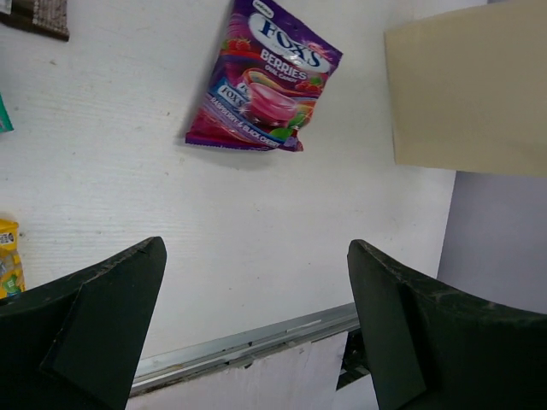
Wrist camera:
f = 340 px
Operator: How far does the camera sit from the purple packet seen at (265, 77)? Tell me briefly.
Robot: Approximately 12.9 in.
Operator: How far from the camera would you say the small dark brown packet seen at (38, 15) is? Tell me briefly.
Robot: Roughly 9.0 in from the viewpoint.
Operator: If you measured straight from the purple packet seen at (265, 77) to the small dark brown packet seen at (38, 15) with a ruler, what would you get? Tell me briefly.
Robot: Straight line: 7.3 in.
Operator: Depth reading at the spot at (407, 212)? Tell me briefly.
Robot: Approximately 24.7 in.
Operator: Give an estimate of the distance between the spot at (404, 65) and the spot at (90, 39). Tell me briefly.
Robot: Close to 16.9 in.
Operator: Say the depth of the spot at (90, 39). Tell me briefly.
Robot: About 10.3 in.
